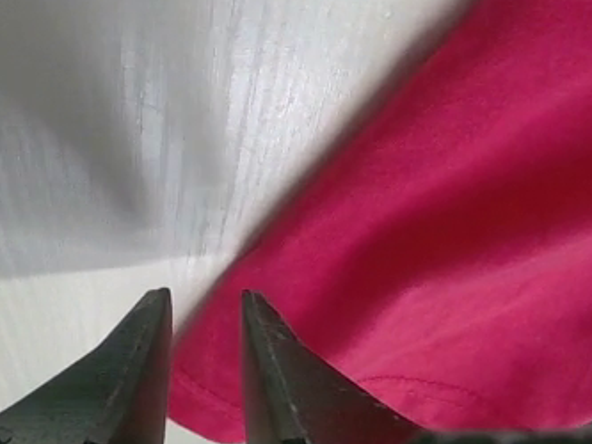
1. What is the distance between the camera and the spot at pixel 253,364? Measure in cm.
10.8 centimetres.
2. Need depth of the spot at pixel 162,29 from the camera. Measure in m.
0.105 metres.
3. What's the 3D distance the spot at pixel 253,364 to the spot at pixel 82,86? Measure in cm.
5.2 centimetres.
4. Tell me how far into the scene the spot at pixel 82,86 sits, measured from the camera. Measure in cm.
10.9 centimetres.
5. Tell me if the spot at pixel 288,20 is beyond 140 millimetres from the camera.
No.
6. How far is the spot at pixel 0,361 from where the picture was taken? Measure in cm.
16.7 centimetres.
